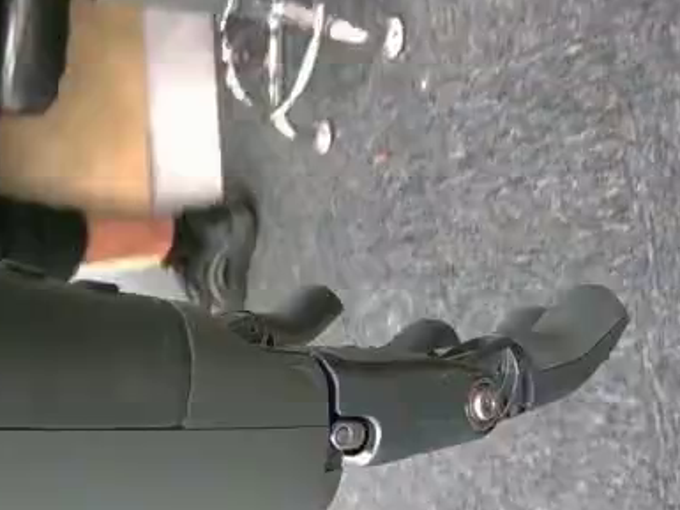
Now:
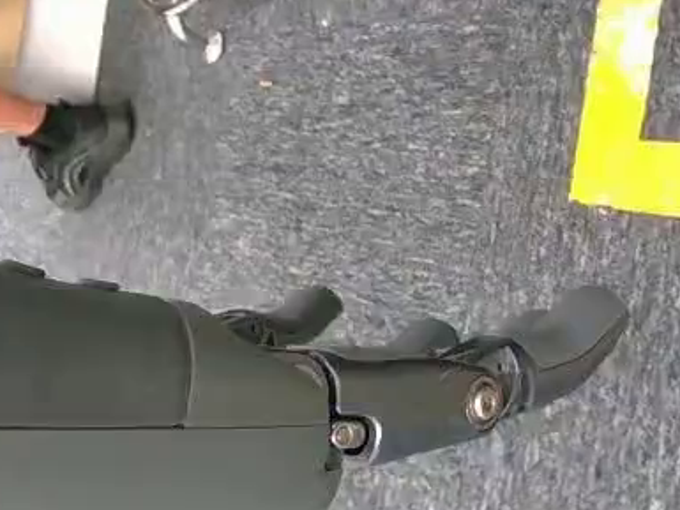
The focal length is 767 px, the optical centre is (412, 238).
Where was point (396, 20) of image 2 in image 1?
[495, 62]
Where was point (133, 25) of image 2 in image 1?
[246, 137]
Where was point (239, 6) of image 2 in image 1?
[338, 91]
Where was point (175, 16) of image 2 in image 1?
[281, 116]
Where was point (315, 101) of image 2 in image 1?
[432, 162]
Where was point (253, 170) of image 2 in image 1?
[386, 246]
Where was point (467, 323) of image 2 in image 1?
[645, 355]
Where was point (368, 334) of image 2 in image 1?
hidden
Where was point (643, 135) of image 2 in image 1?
out of view
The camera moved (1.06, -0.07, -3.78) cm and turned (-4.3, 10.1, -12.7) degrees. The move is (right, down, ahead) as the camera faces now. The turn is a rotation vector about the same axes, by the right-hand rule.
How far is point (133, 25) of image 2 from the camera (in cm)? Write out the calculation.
In image 1: (246, 137)
Lens distortion: small
With the camera's turn undone = (246, 137) rotated by (4.3, -10.1, 12.7) degrees = (130, 19)
Disparity in y = 19 − 25 = -6 px, too small to triangulate
Estimated depth ≈ 136.9 cm
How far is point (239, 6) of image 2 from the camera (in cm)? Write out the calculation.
In image 1: (338, 91)
Lens distortion: small
With the camera's turn undone = (338, 91) rotated by (4.3, -10.1, 12.7) degrees = (239, -3)
Disparity in y = -3 − 6 = -9 px, too small to triangulate
Estimated depth ≈ 116.6 cm
